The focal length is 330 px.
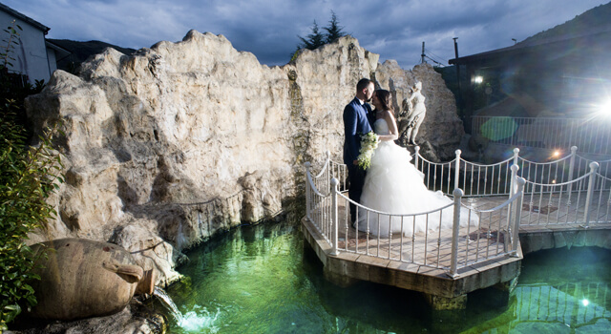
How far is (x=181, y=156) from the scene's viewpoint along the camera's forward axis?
26.0ft

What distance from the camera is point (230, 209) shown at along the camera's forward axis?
330 inches

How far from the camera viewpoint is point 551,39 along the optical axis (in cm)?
1334

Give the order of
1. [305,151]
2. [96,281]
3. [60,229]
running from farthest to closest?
[305,151]
[60,229]
[96,281]

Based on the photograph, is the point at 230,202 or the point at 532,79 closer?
the point at 230,202

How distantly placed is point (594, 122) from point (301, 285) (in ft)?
40.5

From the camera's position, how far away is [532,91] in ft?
55.8

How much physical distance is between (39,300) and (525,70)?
20402mm

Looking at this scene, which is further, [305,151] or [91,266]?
[305,151]

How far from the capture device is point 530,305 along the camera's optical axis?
16.9 feet

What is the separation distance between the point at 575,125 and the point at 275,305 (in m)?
13.0

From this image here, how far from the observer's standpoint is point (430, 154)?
14289 mm

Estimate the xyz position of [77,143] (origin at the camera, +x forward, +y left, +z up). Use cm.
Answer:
(585, 400, 41)

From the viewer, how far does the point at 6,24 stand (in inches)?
550

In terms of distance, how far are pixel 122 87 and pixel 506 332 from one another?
26.0 feet

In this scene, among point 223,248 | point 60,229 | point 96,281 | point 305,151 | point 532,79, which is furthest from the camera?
point 532,79

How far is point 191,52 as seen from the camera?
8.66 meters

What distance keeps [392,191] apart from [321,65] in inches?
332

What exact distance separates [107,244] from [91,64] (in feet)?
13.9

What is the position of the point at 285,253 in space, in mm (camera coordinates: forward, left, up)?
(7148, 420, -1856)

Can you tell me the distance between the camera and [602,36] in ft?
37.4

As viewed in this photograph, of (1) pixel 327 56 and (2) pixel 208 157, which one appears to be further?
(1) pixel 327 56

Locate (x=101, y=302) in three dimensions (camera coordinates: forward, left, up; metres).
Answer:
(4.10, 2.51, -1.68)
